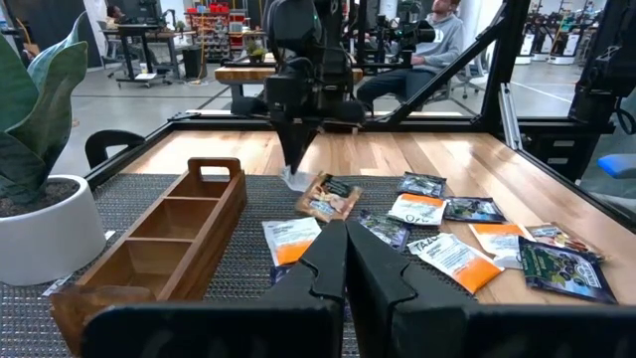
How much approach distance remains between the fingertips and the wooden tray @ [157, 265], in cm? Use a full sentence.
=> The remaining forward travel before the fingers are even with the wooden tray @ [157, 265] is 16.4 cm.
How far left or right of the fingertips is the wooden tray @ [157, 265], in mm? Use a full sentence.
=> The lateral move that lines the hand up with the wooden tray @ [157, 265] is 167 mm left.
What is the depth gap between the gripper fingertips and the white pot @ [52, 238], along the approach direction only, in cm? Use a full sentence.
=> Depth-wise, along the approach, the white pot @ [52, 238] lies in front of the fingers by 16.7 cm.
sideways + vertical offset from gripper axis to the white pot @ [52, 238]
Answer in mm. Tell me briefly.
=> Move the gripper 264 mm left and 97 mm down.
